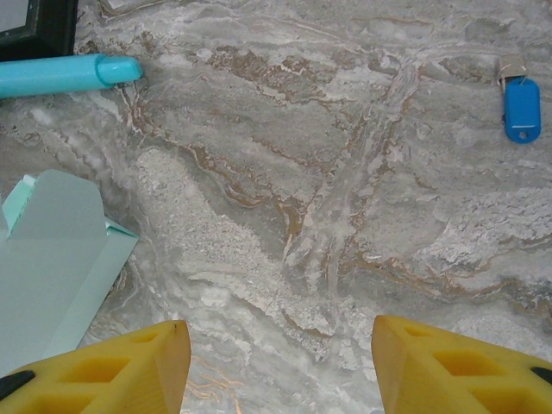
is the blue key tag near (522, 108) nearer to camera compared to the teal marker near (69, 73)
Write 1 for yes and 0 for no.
1
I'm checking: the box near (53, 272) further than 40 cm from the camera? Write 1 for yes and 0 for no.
0
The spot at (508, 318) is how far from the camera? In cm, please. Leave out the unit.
21.6
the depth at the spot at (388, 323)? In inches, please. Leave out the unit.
3.3
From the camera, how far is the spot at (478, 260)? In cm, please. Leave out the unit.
22.8
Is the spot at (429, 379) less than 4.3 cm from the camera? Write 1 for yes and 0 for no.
0
